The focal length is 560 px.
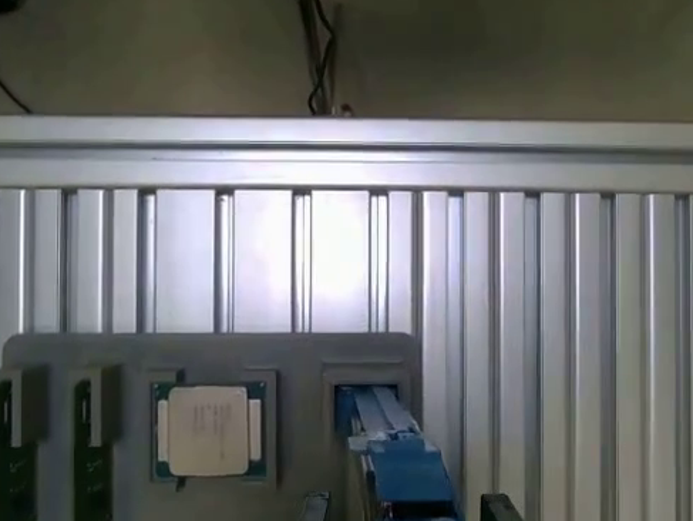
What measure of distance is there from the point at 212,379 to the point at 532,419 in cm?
16.3

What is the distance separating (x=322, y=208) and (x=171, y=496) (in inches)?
6.34

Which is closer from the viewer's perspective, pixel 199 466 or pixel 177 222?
pixel 199 466

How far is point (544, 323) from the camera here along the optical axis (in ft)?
0.931

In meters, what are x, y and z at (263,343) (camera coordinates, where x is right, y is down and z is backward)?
(-0.041, 0.041, -0.276)

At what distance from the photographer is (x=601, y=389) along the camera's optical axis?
0.281 m

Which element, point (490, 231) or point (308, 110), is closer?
point (490, 231)

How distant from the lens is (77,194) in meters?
0.290

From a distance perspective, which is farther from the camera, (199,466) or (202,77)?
(202,77)

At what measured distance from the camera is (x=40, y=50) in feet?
3.796

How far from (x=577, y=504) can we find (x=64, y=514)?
0.256 metres

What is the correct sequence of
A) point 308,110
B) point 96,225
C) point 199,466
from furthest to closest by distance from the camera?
1. point 308,110
2. point 96,225
3. point 199,466

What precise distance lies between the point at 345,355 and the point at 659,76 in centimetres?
117.5

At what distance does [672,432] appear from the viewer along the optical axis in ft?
0.917

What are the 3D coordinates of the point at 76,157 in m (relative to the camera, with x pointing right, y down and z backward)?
(-0.138, -0.052, -0.291)

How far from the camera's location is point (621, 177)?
0.291 meters

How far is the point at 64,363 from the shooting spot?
0.896ft

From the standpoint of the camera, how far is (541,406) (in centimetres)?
28.0

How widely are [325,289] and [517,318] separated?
9.9 cm

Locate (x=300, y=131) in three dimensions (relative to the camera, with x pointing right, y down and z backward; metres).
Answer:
(-0.023, -0.066, -0.291)

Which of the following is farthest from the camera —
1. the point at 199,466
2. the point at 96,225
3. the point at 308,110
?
the point at 308,110

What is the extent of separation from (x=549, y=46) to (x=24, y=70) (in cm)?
106.5

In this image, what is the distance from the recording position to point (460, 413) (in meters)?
0.280
